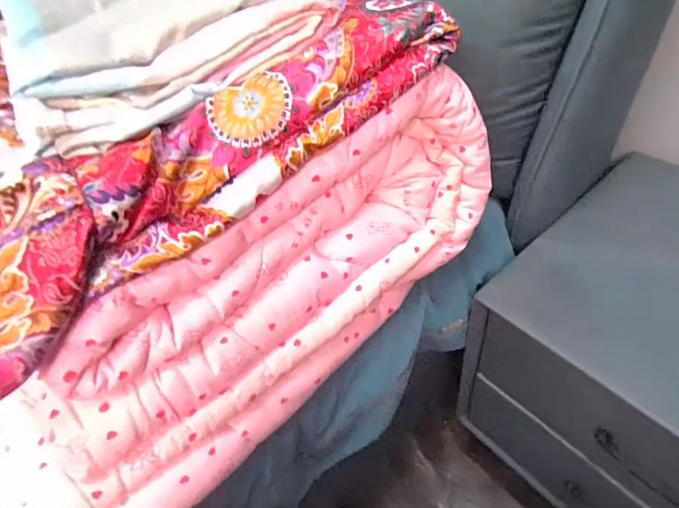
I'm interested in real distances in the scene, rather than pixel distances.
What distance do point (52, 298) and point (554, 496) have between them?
2.200 ft

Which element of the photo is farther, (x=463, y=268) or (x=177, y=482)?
(x=463, y=268)

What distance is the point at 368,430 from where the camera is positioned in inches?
21.62

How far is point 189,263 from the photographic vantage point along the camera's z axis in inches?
14.10

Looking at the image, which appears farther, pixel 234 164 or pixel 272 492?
pixel 272 492

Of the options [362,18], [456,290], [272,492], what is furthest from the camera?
[456,290]

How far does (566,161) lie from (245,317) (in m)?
0.416

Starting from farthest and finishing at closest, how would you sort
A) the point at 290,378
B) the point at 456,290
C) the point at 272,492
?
the point at 456,290 > the point at 272,492 > the point at 290,378

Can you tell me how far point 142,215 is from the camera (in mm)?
334

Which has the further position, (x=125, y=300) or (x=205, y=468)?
(x=205, y=468)

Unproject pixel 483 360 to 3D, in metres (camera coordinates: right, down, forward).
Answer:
(0.200, 0.146, 0.632)

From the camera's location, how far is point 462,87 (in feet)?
1.447

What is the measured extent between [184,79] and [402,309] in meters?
0.332

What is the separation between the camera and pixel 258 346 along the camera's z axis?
41.7 cm

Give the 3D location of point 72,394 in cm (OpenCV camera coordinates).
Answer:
(-18.9, 9.9, 33.7)

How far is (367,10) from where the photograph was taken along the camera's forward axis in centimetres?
40.0

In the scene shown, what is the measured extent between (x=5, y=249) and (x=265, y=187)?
0.567 ft

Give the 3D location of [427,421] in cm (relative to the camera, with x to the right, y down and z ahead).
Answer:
(17.1, 32.3, 89.4)

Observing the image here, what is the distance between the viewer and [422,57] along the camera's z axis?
1.328ft

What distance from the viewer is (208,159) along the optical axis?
0.359 meters

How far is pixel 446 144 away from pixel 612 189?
11.21 inches

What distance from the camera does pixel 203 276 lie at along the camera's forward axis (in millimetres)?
372

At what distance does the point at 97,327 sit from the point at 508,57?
0.494m
